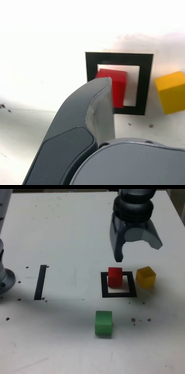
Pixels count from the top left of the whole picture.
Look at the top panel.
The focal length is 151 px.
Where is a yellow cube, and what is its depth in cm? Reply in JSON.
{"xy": [174, 93], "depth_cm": 19.3}
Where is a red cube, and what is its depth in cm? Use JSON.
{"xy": [118, 82], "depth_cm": 19.2}
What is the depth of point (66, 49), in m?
0.218
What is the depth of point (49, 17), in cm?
19.9
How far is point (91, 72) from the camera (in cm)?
23.1
